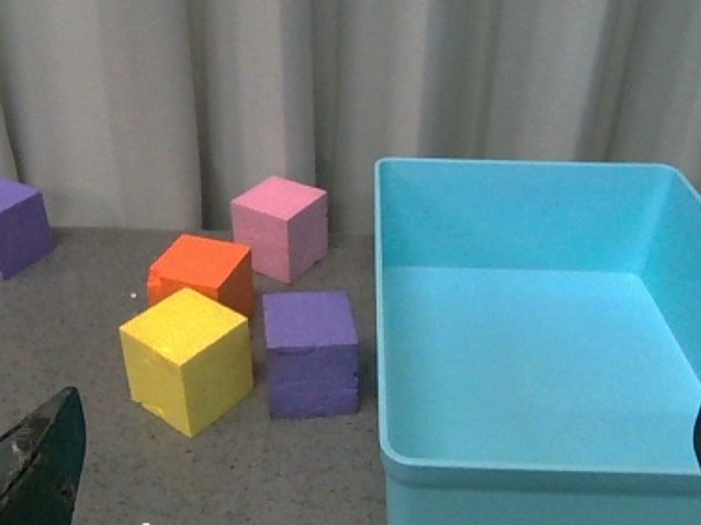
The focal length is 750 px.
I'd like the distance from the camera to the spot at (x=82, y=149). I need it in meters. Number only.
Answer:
0.672
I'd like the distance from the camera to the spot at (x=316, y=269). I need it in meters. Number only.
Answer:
0.656
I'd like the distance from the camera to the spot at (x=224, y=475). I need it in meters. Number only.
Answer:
0.447
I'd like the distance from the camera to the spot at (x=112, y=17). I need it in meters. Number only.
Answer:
0.595
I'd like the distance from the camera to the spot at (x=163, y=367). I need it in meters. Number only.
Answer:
0.453
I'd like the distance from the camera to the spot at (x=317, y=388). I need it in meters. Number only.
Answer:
0.478
